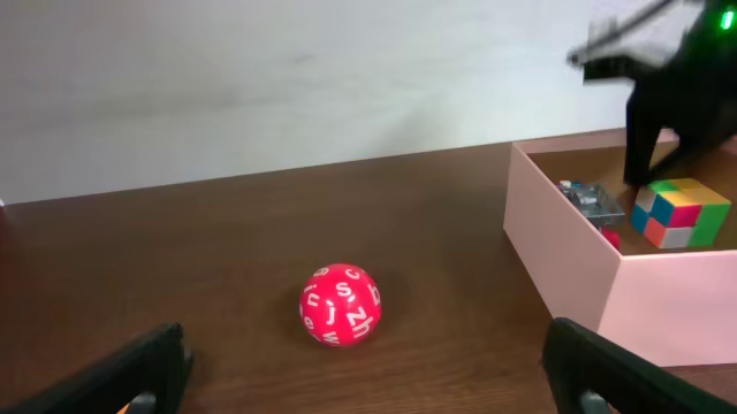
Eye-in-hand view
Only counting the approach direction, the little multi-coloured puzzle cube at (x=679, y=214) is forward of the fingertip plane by 23.5 cm.
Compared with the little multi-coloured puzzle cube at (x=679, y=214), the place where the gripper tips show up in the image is lower.
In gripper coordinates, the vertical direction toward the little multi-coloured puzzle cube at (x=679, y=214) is down.
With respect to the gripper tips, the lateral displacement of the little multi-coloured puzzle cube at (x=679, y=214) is 28.7 cm right.
